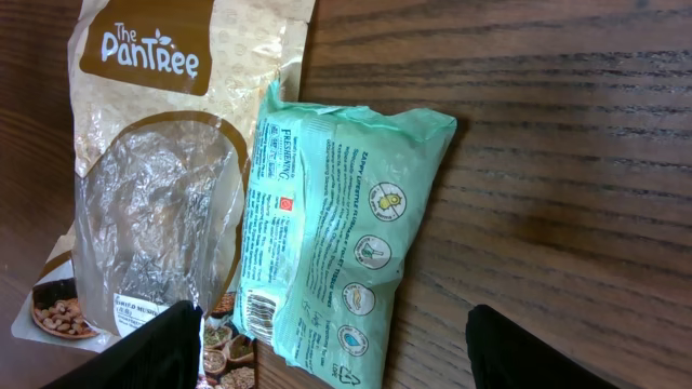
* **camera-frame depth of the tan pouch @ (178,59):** 16 centimeters
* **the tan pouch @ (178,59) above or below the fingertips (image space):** above
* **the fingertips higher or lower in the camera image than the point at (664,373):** higher
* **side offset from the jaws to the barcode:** 4 centimeters to the left
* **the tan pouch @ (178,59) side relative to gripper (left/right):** left
